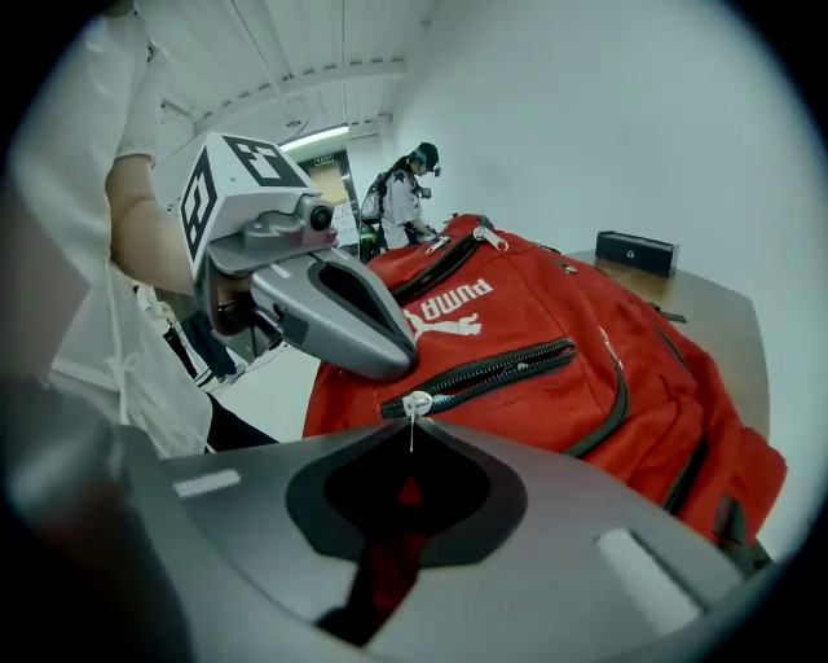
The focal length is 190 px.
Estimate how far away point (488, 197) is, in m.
1.22
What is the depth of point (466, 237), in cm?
19.7
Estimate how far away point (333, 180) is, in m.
3.28
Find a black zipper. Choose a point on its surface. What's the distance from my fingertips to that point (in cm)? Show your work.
Where the fingertips would meet: at (402, 419), depth ≈ 10.7 cm
Black zipper: at (498, 370), depth ≈ 11.2 cm
Forward = object depth − fingertip depth = 11.2 − 10.7 = 0.5 cm
Right of the fingertips ≈ 5.8 cm
Down from the fingertips ≈ -2.7 cm
Total distance = √(forward² + right² + down²) = √(0.5² + 5.8² + (-2.7)²) = 6.4 cm
